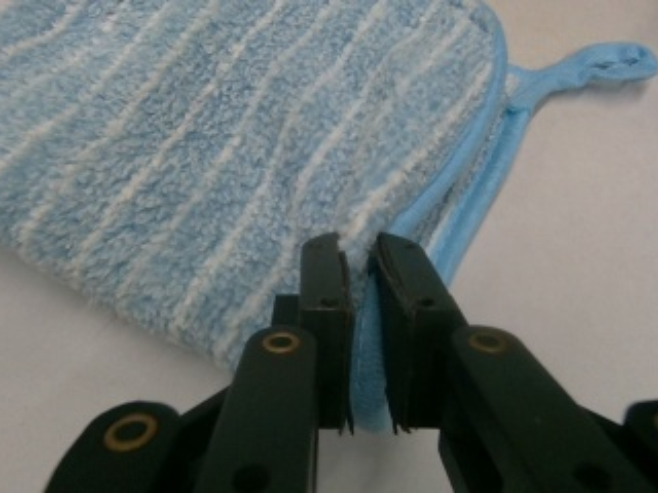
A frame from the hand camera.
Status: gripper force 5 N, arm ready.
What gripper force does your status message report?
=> The reported gripper force is 5 N.
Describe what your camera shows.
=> Black gripper jaws are at the edge of a fluffy blue and white striped cloth item with blue trim and a hanging loop, lying on a pale surface.
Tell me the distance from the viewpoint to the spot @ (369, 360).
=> approx. 9.6 cm
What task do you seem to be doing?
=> Gripping a cloth item's edge
